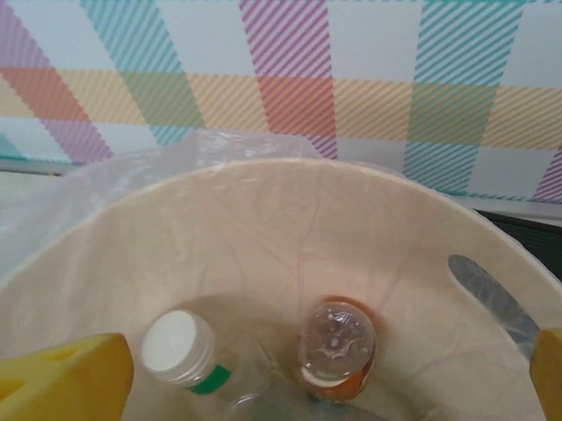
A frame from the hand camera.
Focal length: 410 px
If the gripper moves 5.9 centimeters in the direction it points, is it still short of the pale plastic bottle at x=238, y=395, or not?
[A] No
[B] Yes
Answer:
[B]
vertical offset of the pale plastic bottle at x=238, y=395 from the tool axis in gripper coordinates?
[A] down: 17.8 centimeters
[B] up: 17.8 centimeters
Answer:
[A]
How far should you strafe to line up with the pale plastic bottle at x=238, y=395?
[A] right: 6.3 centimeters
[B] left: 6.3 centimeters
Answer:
[B]
